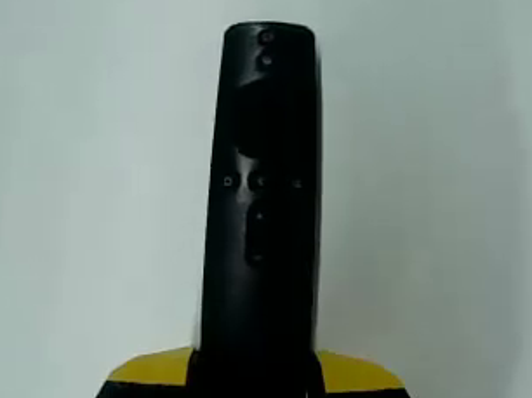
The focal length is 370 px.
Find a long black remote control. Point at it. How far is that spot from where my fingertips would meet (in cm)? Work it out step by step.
Where the fingertips would meet: at (251, 308), depth ≈ 12.4 cm
Long black remote control: at (251, 369), depth ≈ 10.2 cm
Ahead = object depth - fingertip depth = 10.2 - 12.4 = -2.2 cm
Right of the fingertips ≈ 0.0 cm
Down from the fingertips ≈ 1.2 cm
Straight-line distance = √(ahead² + right² + down²) = √((-2.2)² + 0.0² + 1.2²) = 2.5 cm
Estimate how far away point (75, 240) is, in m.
0.134
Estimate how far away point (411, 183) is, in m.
0.139
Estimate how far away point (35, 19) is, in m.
0.163
